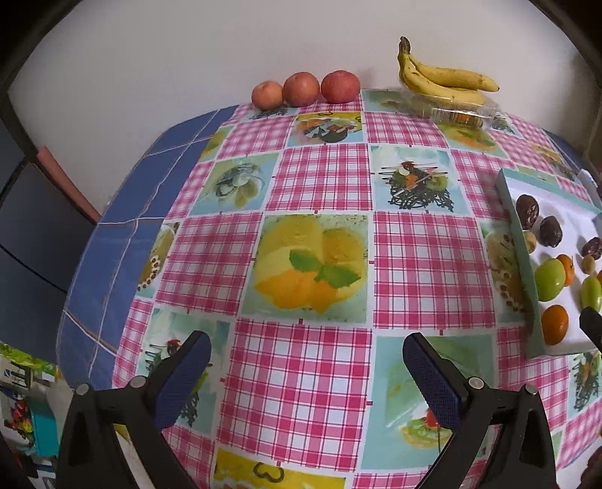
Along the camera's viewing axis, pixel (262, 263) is twenty-three centimetres out.
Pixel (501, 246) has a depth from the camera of eighteen centimetres.
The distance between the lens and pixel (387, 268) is twenty centimetres.
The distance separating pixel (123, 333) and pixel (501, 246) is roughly forty-six centimetres.
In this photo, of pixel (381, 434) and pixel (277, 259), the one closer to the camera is pixel (381, 434).
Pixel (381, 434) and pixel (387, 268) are fifteen centimetres apart.
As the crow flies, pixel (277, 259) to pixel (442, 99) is thirty-six centimetres.
